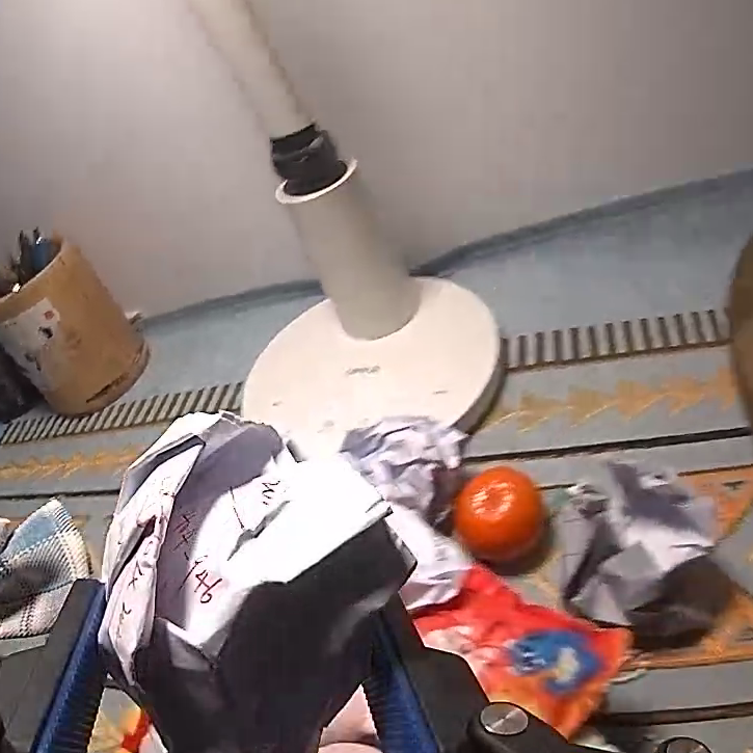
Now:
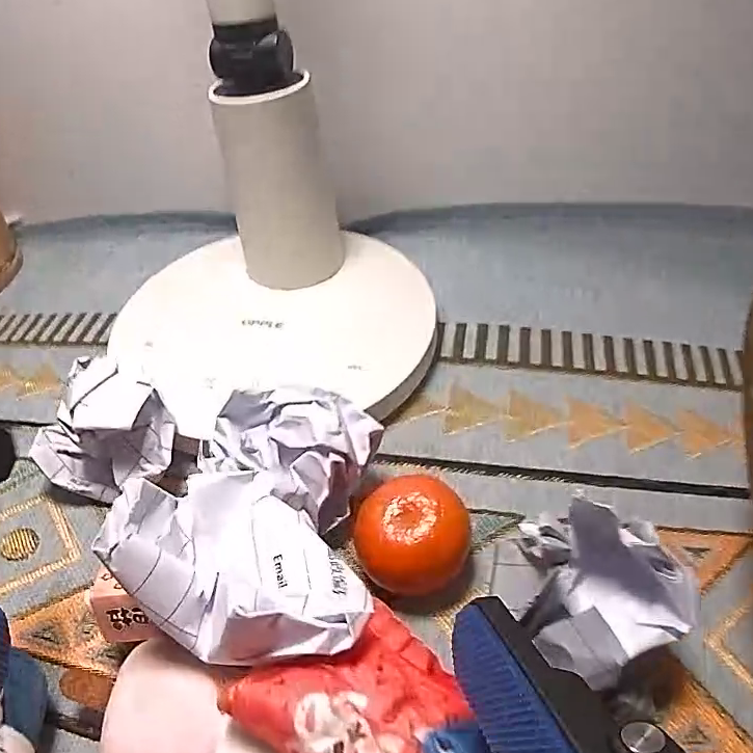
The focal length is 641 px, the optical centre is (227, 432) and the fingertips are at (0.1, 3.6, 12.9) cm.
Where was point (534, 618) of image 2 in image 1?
[592, 557]
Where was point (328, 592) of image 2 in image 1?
[434, 560]
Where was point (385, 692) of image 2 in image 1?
[482, 622]
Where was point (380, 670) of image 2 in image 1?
[479, 609]
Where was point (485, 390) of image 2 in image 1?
[548, 388]
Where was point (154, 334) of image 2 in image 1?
[278, 395]
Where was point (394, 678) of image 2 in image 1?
[489, 613]
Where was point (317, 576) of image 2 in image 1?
[423, 551]
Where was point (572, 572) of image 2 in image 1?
[623, 518]
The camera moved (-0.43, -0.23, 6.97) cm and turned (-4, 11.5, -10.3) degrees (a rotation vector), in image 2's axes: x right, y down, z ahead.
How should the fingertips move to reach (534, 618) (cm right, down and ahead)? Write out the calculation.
Match in image 1: (592, 557)
Lens distortion: too large to triangulate
Depth ≈ 16.4 cm
Right of the camera ≈ 8.8 cm
Down from the camera ≈ 5.3 cm
Offset = (right, down, depth) - fingertips = (8.8, 5.3, 16.4) - (0.1, 3.6, 12.9) = (8.7, 1.7, 3.5) cm
Between the fingers? no
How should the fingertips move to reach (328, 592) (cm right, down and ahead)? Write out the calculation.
Match in image 1: (434, 560)
Lens distortion: too large to triangulate
Depth ≈ 15.4 cm
Right of the camera ≈ 2.5 cm
Down from the camera ≈ 4.0 cm
Offset = (right, down, depth) - fingertips = (2.5, 4.0, 15.4) - (0.1, 3.6, 12.9) = (2.4, 0.4, 2.5) cm
Between the fingers? no
